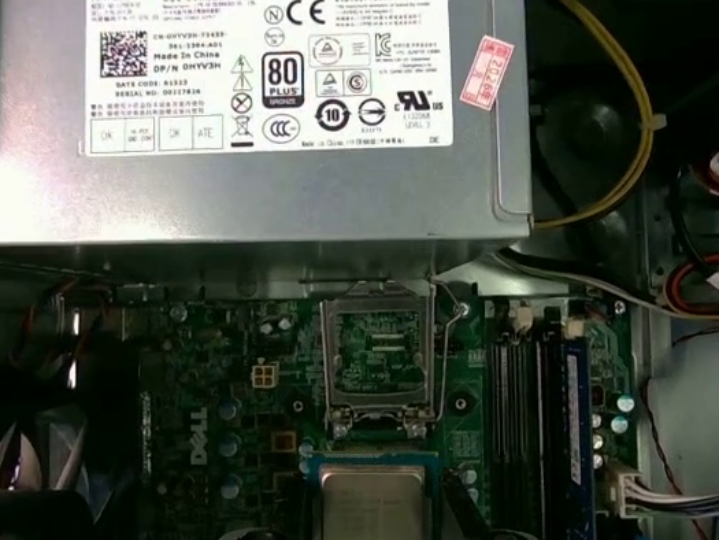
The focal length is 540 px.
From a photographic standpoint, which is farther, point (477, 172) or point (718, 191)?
point (718, 191)

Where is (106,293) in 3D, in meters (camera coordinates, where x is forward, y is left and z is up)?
(0.223, 0.107, -0.010)

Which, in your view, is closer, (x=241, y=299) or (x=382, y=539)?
(x=382, y=539)

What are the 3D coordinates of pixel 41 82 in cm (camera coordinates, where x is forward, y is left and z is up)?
(11.4, 6.8, 4.0)

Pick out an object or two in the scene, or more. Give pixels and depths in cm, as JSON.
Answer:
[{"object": "green board", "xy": [218, 418], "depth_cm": 24.8}, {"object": "silver power supply", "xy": [248, 102], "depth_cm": 11.4}, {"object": "open socket", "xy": [378, 350], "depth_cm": 25.1}, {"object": "cpu", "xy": [373, 520], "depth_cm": 15.0}]

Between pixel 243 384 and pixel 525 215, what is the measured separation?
0.561 feet

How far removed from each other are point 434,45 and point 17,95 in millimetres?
89

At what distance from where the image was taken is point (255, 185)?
4.46 inches

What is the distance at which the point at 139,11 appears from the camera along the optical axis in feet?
0.38

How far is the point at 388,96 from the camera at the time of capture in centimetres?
11.5

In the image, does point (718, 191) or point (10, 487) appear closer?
point (10, 487)

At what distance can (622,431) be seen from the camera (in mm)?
244

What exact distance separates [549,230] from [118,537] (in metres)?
0.23

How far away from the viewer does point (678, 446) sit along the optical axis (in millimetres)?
259

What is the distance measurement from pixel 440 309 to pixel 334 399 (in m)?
0.06

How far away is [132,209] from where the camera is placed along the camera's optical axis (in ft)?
0.37

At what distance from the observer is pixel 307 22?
0.380 ft

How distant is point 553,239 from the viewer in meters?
0.27
